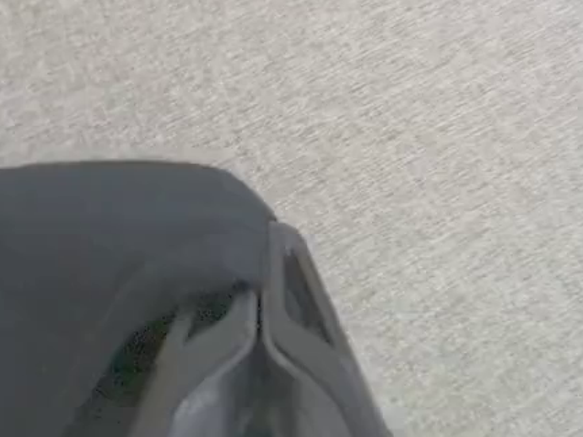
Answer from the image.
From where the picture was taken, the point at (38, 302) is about 156 mm away.
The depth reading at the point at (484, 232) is 197 mm.
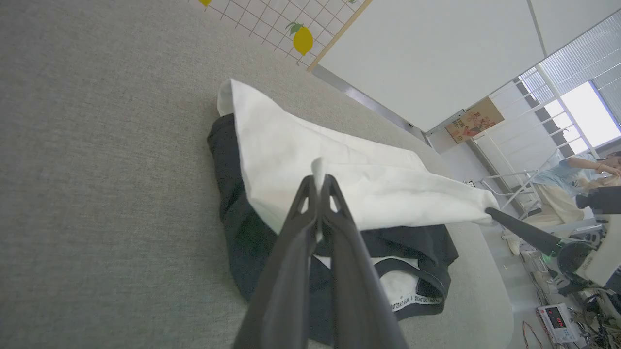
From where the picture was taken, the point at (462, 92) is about 1388 mm away.
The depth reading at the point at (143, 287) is 122 mm.
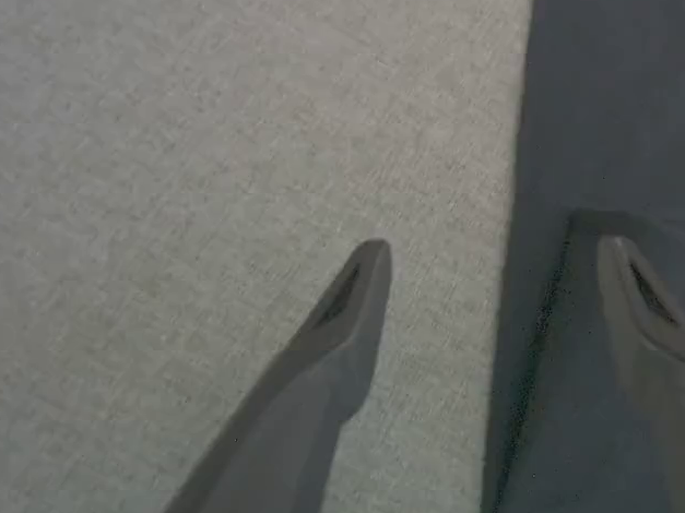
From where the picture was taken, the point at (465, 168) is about 208 mm away.
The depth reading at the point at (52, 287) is 172 mm.
